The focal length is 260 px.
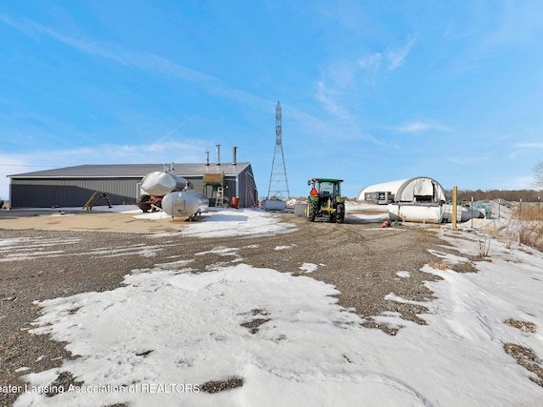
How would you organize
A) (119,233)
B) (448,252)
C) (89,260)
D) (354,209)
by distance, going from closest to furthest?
(89,260), (448,252), (119,233), (354,209)

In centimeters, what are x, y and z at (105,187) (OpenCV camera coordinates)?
(-1632, -159, 2511)

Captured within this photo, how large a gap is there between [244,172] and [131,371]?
25927 millimetres

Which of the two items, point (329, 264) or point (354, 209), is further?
point (354, 209)

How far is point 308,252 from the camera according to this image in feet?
22.0

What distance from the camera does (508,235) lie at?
35.9 ft

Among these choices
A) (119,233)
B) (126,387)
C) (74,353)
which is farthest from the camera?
(119,233)

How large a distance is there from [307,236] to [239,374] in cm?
758

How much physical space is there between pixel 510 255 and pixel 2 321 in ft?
33.0

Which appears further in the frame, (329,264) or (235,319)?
(329,264)

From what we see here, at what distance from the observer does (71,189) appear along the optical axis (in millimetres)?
25108

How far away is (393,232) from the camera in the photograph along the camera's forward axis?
11254mm

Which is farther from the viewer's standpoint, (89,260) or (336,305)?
(89,260)

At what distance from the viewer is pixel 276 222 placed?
14.0 m

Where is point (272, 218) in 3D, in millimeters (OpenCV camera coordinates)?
(28, 920, 15904)

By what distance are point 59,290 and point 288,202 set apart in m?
37.1

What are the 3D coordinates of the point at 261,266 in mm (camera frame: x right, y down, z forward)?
(-194, 1222, 5118)

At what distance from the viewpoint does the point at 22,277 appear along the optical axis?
4.16m

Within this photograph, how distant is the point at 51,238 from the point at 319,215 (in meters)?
11.7

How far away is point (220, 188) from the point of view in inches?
926

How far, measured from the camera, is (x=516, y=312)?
350cm

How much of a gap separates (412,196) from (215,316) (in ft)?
72.7

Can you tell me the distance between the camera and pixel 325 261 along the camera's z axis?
569 centimetres
